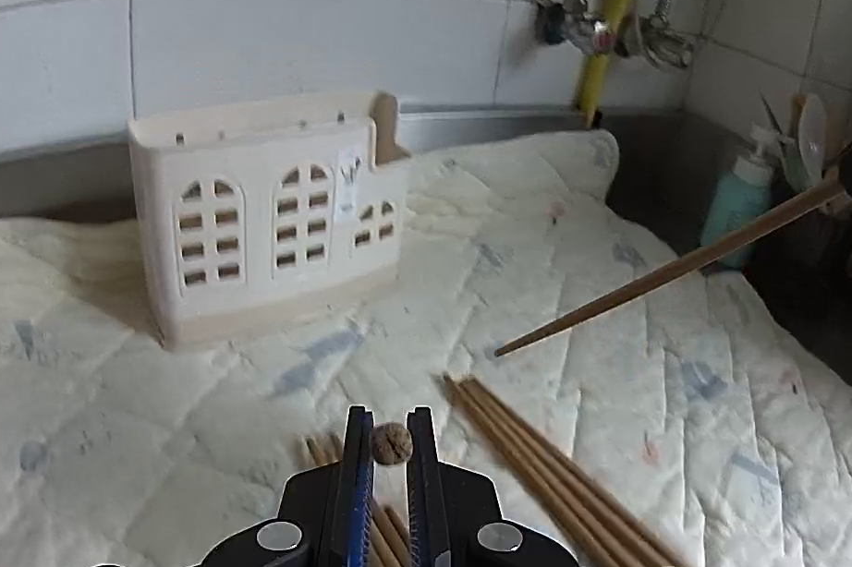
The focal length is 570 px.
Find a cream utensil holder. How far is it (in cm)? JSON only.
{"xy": [275, 228], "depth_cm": 35.3}
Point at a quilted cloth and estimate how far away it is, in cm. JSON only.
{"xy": [17, 422], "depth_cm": 28.1}
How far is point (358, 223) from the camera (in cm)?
39.4
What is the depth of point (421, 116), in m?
0.488
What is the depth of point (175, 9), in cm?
36.0
